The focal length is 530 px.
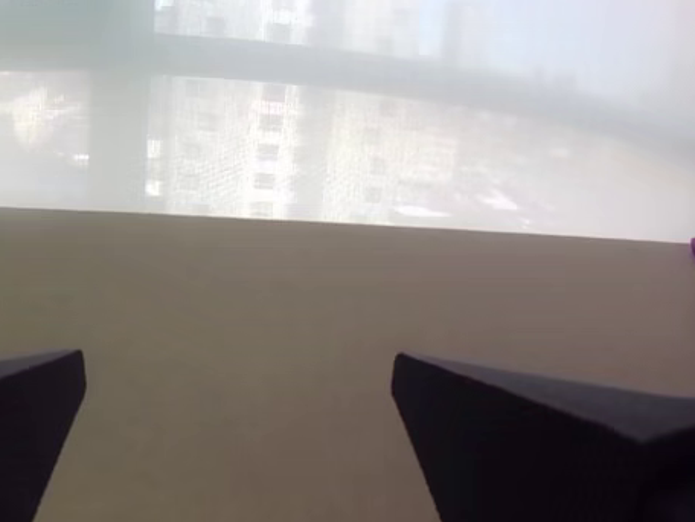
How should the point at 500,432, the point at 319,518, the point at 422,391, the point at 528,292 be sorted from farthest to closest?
the point at 528,292, the point at 319,518, the point at 422,391, the point at 500,432

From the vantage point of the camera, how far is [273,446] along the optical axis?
0.870 ft

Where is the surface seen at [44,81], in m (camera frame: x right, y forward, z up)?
(-0.406, 0.603, 0.248)

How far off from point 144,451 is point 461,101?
70.5 cm

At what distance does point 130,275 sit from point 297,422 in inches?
7.95

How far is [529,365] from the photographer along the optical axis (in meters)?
0.382

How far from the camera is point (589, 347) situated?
1.382 ft

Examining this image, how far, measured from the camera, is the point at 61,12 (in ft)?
1.878

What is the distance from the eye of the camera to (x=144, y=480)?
0.734ft

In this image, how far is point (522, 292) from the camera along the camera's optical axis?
505 millimetres

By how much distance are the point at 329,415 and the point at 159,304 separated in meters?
0.159

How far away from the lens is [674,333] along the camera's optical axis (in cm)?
47.2

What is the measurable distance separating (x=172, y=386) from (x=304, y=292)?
0.162 metres

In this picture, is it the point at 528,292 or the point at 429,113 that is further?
the point at 429,113

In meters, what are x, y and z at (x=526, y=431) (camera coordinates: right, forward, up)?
(0.027, 0.071, -0.024)

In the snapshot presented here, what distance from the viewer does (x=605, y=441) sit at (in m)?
0.055

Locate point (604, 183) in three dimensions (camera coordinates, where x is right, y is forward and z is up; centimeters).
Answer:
(50.9, 93.5, 13.9)

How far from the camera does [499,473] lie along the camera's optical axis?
0.249 feet

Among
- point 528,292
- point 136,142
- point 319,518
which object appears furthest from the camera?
point 136,142

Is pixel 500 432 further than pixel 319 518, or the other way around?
pixel 319 518

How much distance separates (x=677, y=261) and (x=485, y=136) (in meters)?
0.373

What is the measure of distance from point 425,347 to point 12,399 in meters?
0.337

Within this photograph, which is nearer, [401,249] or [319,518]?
[319,518]
